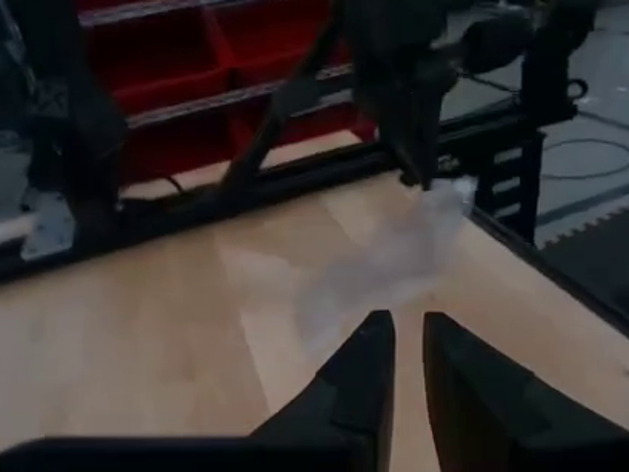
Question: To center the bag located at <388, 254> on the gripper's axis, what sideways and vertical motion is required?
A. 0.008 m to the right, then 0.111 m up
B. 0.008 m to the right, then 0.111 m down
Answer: B. 0.008 m to the right, then 0.111 m down

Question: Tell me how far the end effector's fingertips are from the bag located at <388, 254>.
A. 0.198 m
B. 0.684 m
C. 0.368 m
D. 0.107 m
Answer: C. 0.368 m

